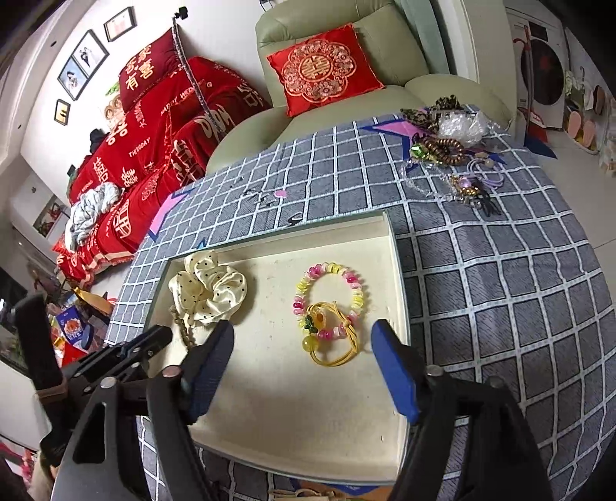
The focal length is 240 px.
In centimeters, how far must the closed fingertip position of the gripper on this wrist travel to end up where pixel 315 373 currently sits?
7.1

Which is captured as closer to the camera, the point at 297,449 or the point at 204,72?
the point at 297,449

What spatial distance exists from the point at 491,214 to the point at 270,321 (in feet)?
0.832

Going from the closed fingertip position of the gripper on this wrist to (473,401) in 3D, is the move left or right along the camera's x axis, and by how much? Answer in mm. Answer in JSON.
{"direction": "right", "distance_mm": 60}

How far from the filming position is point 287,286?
9.22 inches

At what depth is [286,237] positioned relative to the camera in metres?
0.242

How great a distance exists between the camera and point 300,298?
216 millimetres

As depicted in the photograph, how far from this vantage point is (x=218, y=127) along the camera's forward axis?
0.901 meters

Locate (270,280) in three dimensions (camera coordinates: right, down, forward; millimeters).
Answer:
(-33, 18, 247)

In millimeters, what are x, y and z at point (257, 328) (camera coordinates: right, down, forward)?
(-43, 63, 221)

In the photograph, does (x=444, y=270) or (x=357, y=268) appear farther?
(x=357, y=268)

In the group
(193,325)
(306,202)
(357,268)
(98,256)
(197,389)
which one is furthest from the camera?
(98,256)

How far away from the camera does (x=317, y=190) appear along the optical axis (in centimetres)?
30.5

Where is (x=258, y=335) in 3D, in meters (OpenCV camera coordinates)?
(-0.041, 0.069, 0.216)

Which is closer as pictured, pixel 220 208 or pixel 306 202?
pixel 306 202

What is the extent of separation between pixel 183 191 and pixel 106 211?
5.366 ft

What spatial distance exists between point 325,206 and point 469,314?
201 millimetres

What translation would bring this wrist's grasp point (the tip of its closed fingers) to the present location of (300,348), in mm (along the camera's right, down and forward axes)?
(-2, 36, 64)

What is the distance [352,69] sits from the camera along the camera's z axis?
2.202ft

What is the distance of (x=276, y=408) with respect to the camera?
0.561 ft

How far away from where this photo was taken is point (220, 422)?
0.588ft

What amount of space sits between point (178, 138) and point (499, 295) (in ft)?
3.505

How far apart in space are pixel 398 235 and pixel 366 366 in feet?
0.421

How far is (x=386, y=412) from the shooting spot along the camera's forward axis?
5.52 inches

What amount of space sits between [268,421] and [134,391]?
0.139 m

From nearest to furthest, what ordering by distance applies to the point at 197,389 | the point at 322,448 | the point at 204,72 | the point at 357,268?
the point at 197,389 → the point at 322,448 → the point at 357,268 → the point at 204,72

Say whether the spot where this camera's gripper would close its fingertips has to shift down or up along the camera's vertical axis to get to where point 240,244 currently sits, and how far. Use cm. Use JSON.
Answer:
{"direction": "up", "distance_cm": 5.8}
